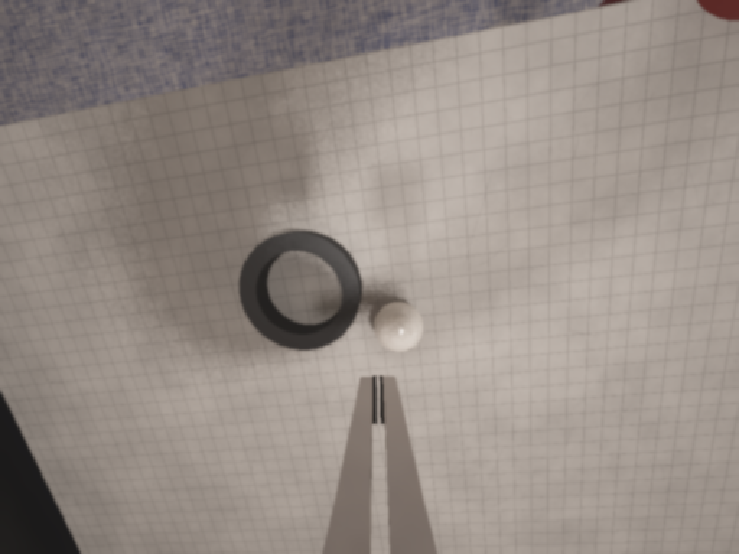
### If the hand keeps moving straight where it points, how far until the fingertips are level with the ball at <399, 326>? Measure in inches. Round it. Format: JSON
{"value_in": 4}

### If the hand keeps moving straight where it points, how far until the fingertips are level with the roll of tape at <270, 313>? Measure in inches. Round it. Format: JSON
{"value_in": 5}

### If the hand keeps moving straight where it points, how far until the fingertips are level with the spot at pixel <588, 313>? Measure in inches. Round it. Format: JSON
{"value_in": 5}

